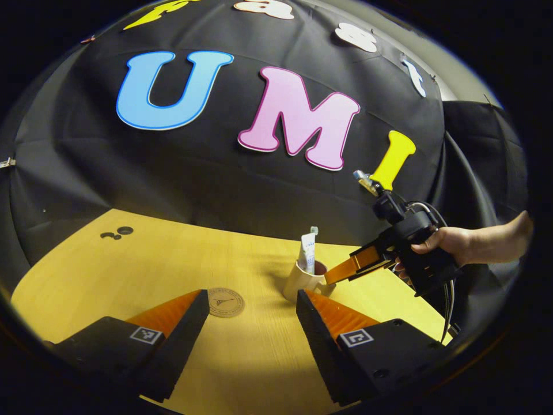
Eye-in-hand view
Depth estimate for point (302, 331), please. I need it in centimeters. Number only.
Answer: 27.3
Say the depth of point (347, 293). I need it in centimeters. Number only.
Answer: 43.2
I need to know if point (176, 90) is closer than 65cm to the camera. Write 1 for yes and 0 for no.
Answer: 1
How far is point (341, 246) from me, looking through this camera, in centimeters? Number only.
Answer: 73.3
